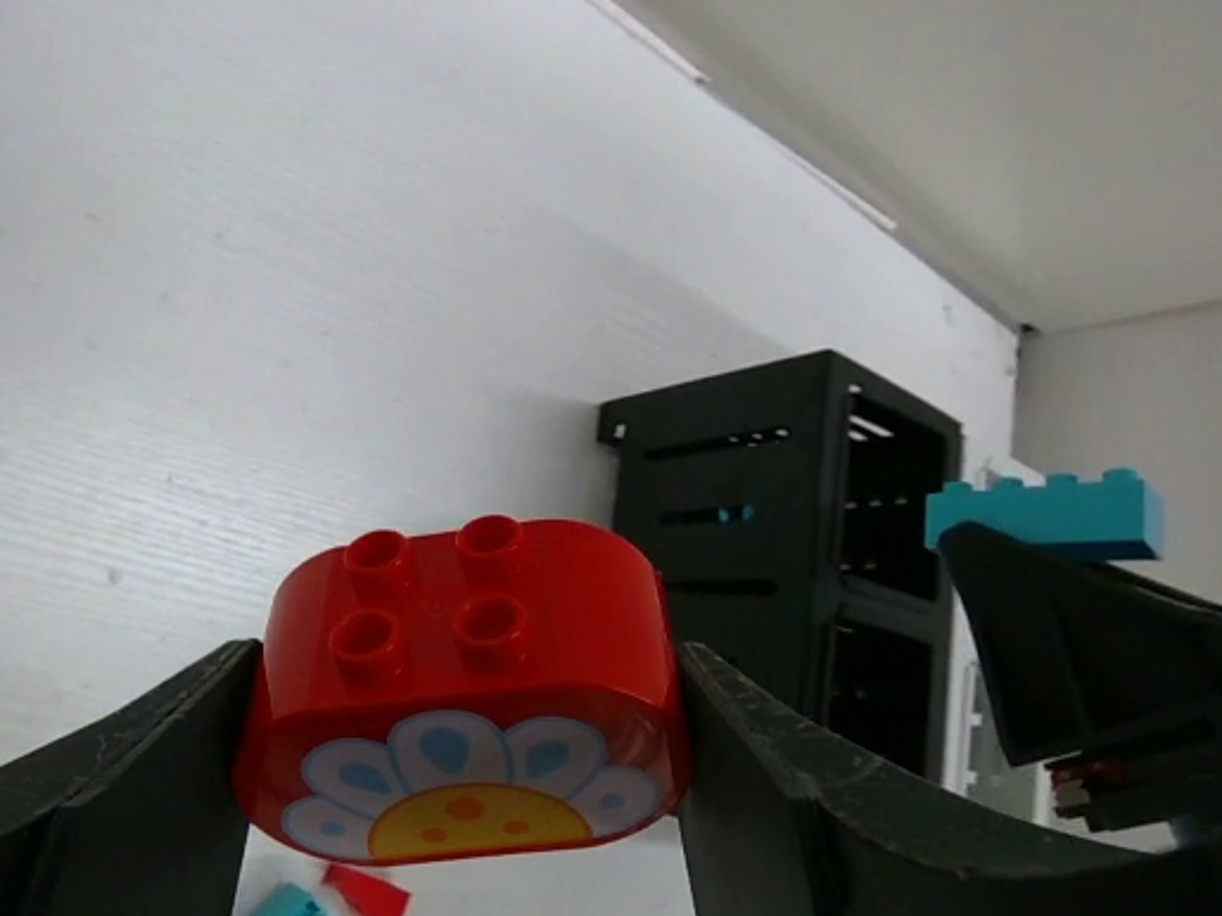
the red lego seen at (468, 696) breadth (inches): 2.2
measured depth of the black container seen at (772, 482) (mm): 368
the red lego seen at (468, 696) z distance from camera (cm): 11.2
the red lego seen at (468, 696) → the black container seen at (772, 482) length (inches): 11.2
